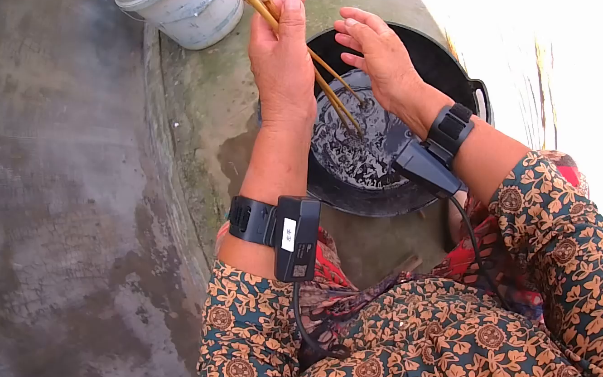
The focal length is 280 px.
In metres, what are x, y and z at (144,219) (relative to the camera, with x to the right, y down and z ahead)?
(-0.424, 0.073, 0.664)

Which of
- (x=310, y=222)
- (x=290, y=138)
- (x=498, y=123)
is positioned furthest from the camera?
(x=498, y=123)

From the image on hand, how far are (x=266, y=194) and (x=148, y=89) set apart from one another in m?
0.82

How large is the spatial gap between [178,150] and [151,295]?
1.422ft

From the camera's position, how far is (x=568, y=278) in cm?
13.6

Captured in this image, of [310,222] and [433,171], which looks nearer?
[310,222]

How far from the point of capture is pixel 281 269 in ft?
0.71

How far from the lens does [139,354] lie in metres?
0.45

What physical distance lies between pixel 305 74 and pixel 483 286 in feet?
1.15

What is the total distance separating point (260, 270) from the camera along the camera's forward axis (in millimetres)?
238

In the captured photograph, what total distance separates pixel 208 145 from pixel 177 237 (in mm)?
286

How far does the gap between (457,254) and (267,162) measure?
0.30 meters

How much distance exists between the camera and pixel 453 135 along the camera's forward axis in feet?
0.77

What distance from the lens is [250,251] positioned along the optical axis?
23.8 centimetres

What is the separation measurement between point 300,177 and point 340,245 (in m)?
0.52

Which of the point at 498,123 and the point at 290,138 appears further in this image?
the point at 498,123

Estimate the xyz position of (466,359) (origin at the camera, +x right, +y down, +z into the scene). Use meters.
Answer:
(0.127, 0.134, 0.161)

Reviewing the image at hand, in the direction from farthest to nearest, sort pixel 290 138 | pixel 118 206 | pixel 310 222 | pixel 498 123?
pixel 498 123
pixel 118 206
pixel 290 138
pixel 310 222

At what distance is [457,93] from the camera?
52.0cm

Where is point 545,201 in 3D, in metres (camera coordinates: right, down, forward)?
(0.217, 0.006, 0.179)

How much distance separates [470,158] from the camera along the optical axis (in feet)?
0.76

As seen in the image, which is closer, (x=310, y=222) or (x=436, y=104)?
(x=310, y=222)

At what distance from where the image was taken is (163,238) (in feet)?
2.31
